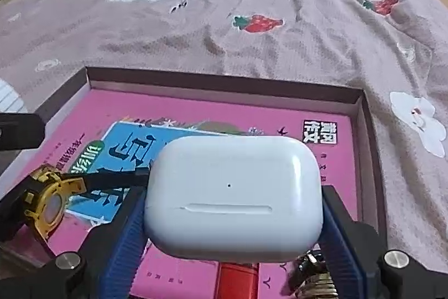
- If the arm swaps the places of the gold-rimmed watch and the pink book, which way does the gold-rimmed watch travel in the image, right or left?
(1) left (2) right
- 2
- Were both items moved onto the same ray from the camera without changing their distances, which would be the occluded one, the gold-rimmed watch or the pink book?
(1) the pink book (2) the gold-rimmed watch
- 1
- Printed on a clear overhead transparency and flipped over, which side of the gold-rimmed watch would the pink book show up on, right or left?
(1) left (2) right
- 1
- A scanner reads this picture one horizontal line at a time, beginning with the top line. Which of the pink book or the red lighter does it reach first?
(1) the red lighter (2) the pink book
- 2
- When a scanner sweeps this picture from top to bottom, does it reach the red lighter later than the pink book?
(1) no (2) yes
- 2
